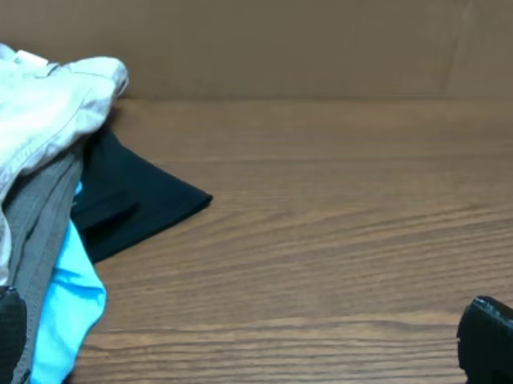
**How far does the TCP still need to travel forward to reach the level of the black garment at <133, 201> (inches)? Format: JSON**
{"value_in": 10.6}

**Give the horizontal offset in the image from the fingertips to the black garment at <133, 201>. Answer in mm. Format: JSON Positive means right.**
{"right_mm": -99}

